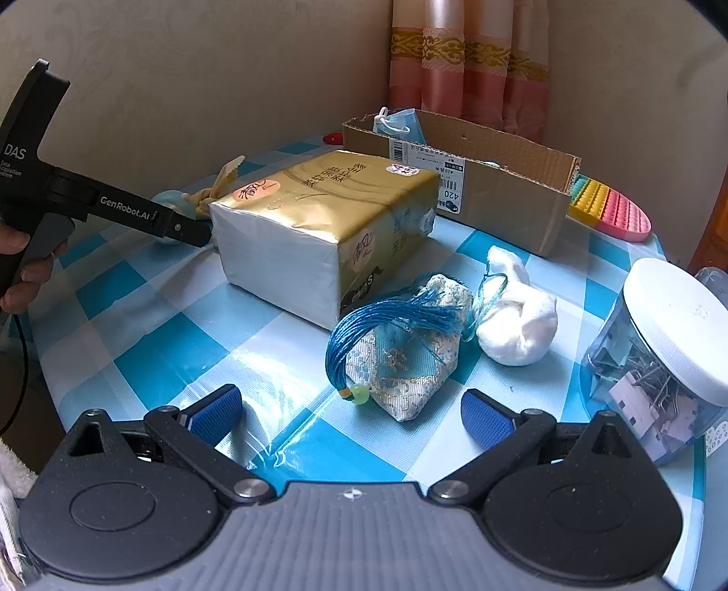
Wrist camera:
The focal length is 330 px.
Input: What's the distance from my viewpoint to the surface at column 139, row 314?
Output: 19.7 centimetres
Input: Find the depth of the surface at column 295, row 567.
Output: 3.6 centimetres
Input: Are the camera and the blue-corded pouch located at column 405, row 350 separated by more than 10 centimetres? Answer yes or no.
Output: yes
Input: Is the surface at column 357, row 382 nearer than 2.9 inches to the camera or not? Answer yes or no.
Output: no
